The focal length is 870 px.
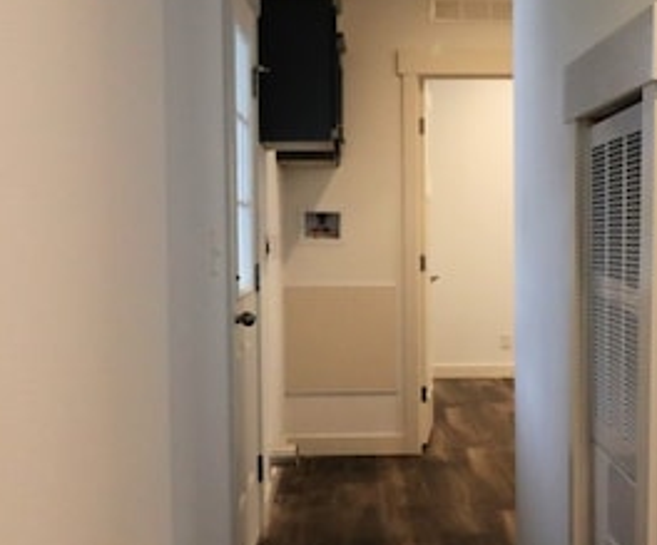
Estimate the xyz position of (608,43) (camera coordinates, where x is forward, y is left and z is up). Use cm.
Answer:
(173, -55, 45)

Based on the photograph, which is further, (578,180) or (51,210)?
(578,180)

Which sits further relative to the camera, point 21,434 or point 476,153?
point 476,153

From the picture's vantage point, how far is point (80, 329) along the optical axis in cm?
134

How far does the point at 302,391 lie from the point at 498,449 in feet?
4.07

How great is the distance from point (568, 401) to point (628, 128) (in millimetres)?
726

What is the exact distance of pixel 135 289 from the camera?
1.67 metres

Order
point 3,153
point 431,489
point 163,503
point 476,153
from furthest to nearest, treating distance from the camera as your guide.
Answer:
point 476,153, point 431,489, point 163,503, point 3,153

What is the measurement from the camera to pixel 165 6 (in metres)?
2.02

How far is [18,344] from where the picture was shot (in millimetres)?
1089

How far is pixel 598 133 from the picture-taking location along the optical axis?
1946mm

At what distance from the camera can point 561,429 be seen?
7.33 feet

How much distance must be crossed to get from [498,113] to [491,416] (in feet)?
9.74

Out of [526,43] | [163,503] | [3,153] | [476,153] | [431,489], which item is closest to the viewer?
[3,153]

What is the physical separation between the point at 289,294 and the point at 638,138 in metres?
3.57

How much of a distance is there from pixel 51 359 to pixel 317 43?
11.4 feet

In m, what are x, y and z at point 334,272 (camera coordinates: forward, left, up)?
(5.15, -0.04, 0.00)

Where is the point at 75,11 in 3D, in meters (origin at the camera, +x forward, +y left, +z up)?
(1.36, 0.39, 0.40)

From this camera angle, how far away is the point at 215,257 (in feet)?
8.61

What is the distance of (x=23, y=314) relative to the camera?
3.65ft

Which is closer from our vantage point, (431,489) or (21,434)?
(21,434)

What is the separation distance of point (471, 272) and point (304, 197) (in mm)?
3122

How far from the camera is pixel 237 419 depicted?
2992 millimetres
